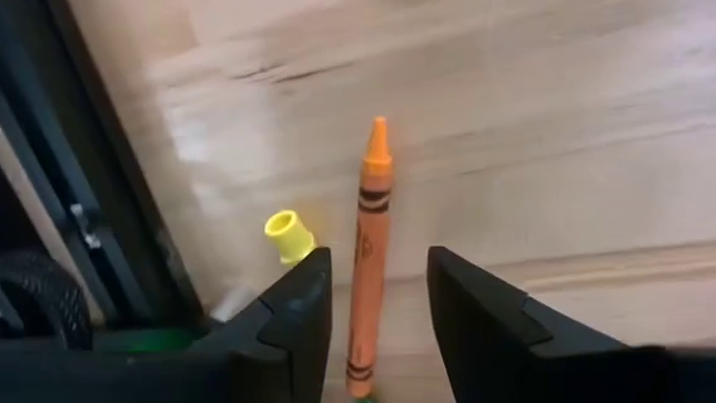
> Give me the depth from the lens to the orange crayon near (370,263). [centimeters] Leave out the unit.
11.1
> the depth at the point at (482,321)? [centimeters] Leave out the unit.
7.4
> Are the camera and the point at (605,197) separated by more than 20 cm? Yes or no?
No.
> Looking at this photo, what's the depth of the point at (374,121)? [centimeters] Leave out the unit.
9.8
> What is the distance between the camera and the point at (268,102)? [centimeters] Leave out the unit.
10.1
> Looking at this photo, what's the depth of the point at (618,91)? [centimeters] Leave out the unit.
8.8
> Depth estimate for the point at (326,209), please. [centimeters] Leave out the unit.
11.0
